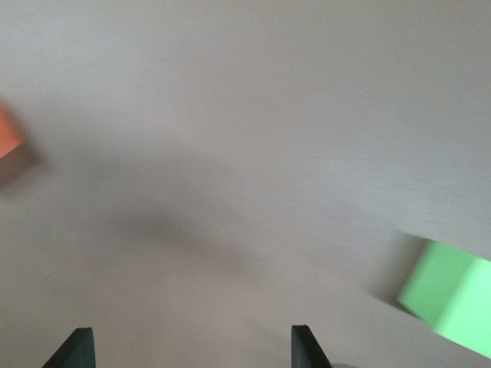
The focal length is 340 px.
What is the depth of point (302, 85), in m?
0.28
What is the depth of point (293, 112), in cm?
28.7
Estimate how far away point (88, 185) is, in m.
0.32
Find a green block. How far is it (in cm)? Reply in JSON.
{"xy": [448, 289], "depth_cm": 24.1}
